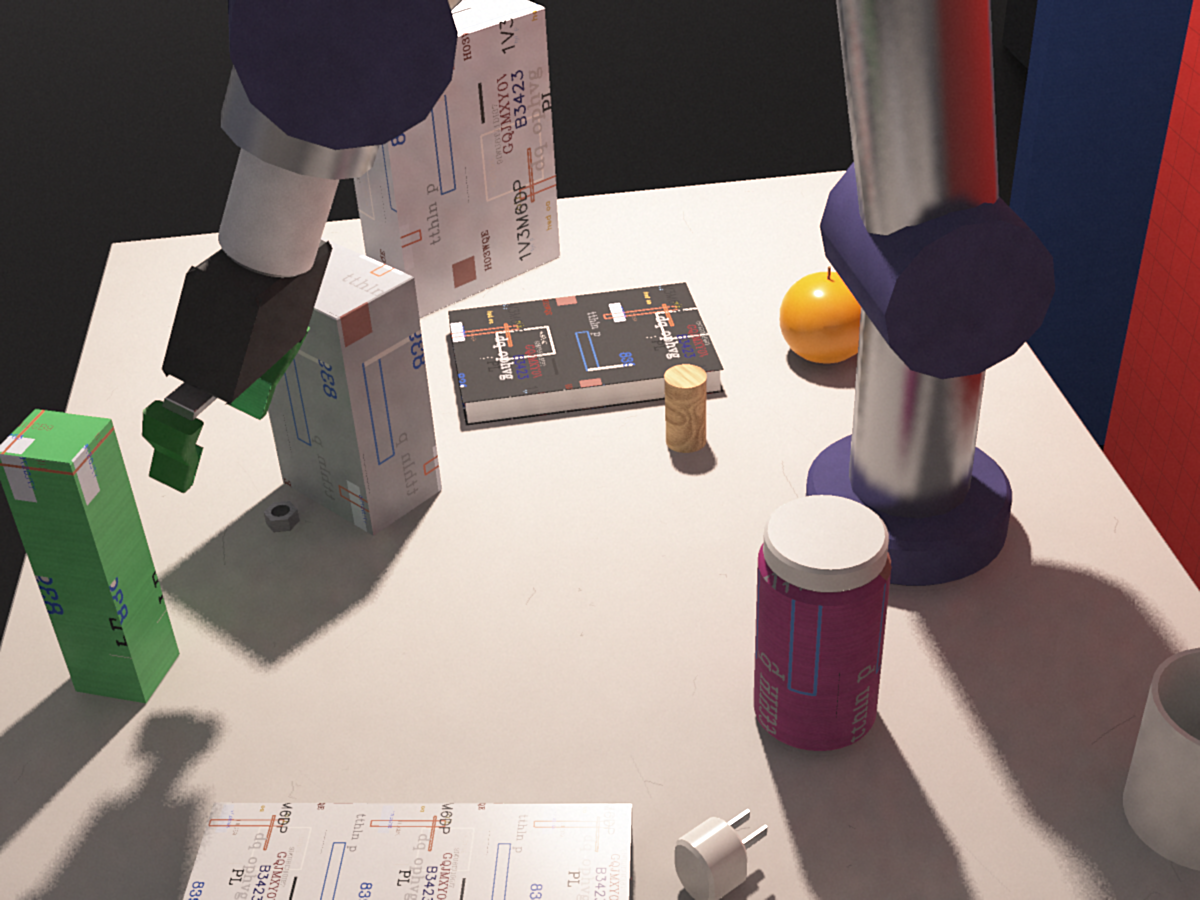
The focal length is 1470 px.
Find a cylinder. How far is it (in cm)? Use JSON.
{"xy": [685, 408], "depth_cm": 100.0}
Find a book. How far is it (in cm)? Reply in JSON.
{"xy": [577, 352], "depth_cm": 109.4}
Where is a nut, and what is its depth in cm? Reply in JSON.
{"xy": [281, 516], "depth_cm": 96.7}
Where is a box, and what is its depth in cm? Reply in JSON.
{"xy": [359, 398], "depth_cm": 90.4}
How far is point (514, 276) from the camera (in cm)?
122.9
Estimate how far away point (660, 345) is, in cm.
109.7
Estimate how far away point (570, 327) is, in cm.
112.3
